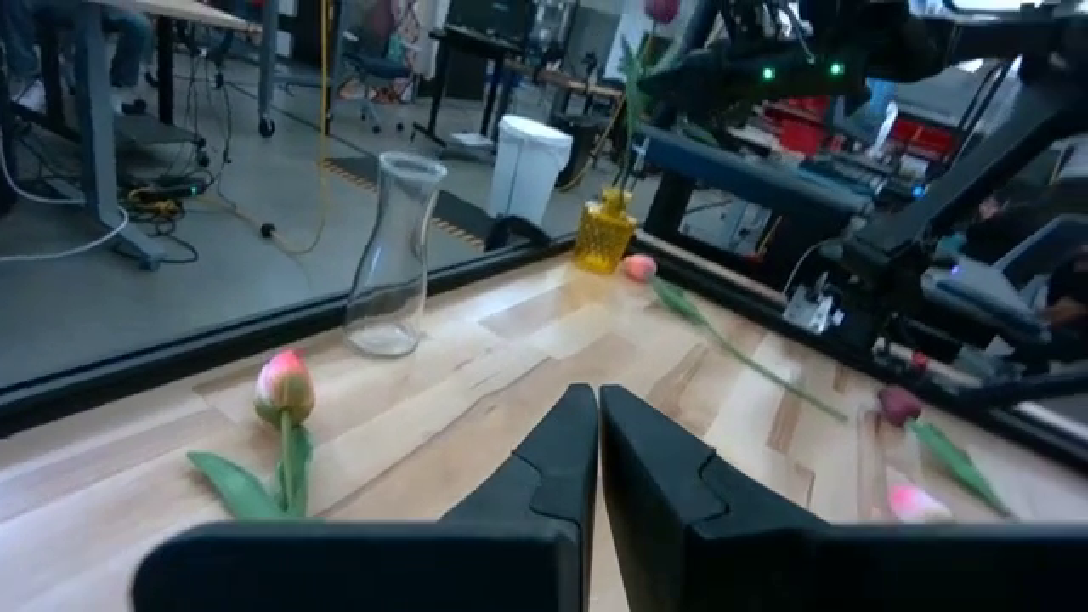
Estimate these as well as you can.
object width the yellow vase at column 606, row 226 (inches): 2.5
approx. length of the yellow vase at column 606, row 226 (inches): 4.2
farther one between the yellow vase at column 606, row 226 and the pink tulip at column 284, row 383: yellow vase
